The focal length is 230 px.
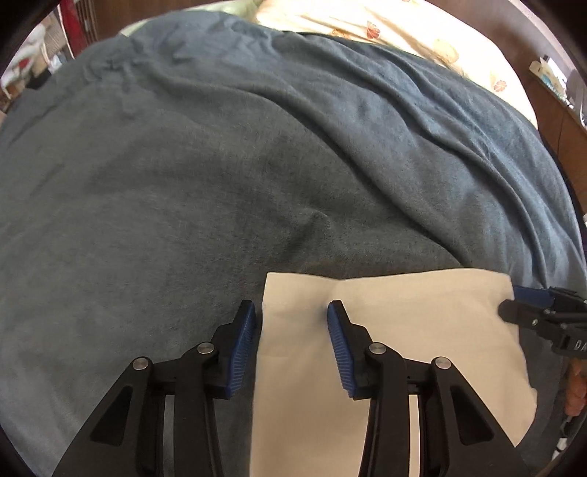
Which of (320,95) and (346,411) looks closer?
(346,411)

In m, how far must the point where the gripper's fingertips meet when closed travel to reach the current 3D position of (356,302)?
0.04

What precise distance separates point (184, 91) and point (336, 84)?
6.28 inches

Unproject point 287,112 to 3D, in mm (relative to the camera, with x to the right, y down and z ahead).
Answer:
(-2, -106, 152)

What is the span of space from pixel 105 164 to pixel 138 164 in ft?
0.15

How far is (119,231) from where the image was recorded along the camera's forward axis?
120 mm

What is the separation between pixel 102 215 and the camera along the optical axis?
12.3cm

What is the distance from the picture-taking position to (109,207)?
12.6 centimetres

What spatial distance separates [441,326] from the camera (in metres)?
0.11

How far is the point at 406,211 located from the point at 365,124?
88 millimetres

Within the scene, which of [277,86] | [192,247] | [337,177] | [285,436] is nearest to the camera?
[285,436]

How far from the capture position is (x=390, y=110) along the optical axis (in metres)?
0.19

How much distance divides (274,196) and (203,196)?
46mm

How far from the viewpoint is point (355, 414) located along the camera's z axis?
91mm

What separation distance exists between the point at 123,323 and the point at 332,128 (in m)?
0.19

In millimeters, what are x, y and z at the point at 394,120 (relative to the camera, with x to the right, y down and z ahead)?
(103, -128, 180)

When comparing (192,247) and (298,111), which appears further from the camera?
(298,111)

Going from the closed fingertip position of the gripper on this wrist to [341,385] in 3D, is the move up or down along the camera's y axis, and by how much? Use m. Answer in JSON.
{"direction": "down", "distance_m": 0.035}

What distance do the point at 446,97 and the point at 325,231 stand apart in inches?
11.18

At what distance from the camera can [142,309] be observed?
4.12 inches

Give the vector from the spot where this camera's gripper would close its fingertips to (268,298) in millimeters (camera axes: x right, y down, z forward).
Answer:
(-11, -11, -21)

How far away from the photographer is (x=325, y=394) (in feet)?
0.31

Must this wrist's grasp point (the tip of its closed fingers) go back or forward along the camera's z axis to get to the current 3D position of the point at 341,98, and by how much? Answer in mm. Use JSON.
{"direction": "forward", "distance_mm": 49}

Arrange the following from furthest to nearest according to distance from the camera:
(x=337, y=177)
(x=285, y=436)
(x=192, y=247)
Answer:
(x=337, y=177) → (x=192, y=247) → (x=285, y=436)

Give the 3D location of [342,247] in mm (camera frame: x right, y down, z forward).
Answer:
(30, -1, 128)

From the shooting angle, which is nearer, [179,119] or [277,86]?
[179,119]

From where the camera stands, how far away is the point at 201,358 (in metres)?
0.07
